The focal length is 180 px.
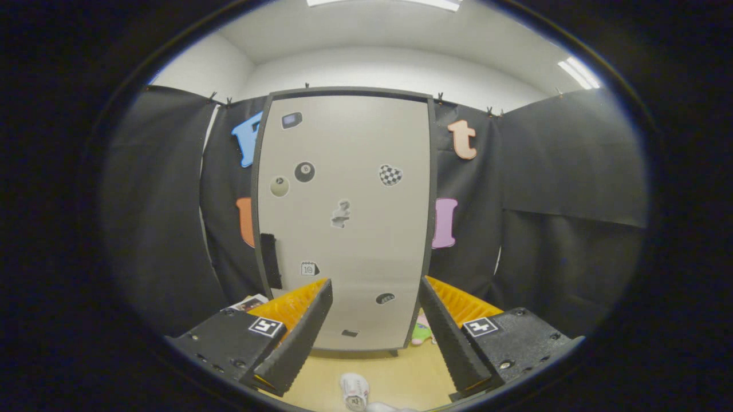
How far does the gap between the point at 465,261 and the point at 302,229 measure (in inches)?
35.04

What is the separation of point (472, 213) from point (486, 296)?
2.241ft

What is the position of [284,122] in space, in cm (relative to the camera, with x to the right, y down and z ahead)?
(-18.6, -21.0, 32.1)

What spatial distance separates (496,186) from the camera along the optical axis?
85.3cm

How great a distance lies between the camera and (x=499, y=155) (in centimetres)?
84.1

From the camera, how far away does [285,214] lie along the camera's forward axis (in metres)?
0.34

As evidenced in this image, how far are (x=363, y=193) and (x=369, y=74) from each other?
3.387 feet

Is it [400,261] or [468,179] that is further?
[468,179]

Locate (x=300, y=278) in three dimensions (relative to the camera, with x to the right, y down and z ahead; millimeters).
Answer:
(-158, 177, 358)

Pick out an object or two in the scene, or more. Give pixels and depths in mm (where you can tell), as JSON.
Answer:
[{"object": "printed card", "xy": [251, 302], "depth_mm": 615}, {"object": "black handle", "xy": [270, 260], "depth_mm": 343}, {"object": "small white shoe", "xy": [354, 391]}, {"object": "shoe cabinet", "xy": [350, 149], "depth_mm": 337}]

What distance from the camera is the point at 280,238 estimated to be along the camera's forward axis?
1.137ft

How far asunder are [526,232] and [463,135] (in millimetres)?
688

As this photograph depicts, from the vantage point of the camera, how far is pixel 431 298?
11.4 cm

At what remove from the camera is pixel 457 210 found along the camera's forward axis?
84.9cm

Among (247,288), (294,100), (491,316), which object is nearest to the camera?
(491,316)

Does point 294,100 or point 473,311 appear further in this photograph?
point 294,100

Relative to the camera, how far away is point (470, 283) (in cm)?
89.5

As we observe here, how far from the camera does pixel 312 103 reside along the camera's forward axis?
0.32m
